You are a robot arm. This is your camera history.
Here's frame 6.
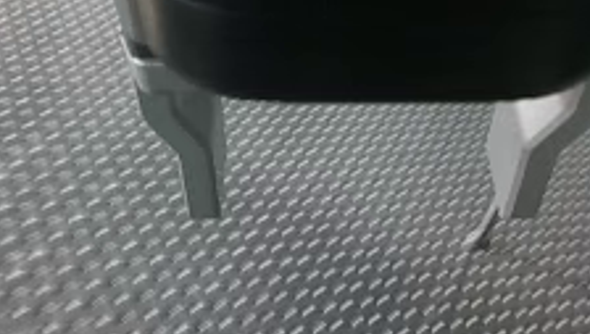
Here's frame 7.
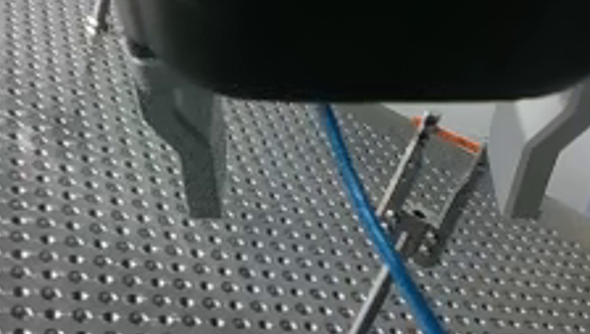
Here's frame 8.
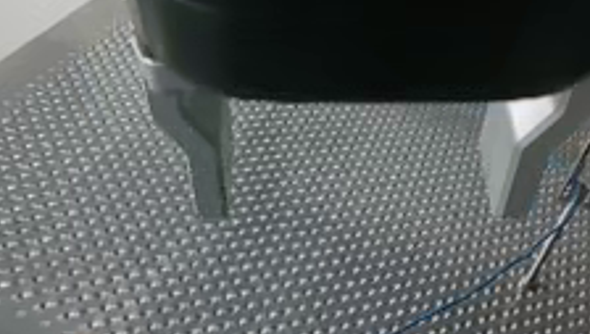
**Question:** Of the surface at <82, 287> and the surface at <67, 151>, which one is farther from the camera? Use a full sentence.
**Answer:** Of the pair the surface at <67, 151> and the surface at <82, 287>, the one farther out is the surface at <67, 151>.

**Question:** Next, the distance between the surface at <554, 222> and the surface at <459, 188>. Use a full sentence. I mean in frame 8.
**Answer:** The distance separating the surface at <554, 222> and the surface at <459, 188> is roughly 106 millimeters.

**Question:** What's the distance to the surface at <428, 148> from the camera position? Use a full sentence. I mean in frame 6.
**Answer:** The surface at <428, 148> appears at a camera distance of 693 millimeters.

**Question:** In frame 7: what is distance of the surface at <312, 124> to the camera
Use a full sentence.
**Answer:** The picture puts the surface at <312, 124> at a depth of 670 millimeters.

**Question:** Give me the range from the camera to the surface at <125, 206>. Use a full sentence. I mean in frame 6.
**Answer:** The surface at <125, 206> has a depth from the camera of 531 millimeters.

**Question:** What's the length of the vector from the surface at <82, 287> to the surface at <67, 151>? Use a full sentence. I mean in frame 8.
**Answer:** distance from the surface at <82, 287> to the surface at <67, 151> is roughly 178 millimeters

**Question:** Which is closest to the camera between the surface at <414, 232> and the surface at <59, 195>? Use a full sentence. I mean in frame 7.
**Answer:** For the surface at <414, 232> versus the surface at <59, 195>, closer to the camera is the surface at <414, 232>.

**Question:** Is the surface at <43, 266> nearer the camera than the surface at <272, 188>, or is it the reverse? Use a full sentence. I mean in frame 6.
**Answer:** In the comparison between the surface at <43, 266> and the surface at <272, 188>, the closer to the camera is the surface at <43, 266>.

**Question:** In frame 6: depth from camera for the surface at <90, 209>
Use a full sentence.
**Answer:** The picture puts the surface at <90, 209> at a depth of 522 millimeters.

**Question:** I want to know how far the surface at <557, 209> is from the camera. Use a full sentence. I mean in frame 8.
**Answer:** From the lens, the surface at <557, 209> is about 878 millimeters away.

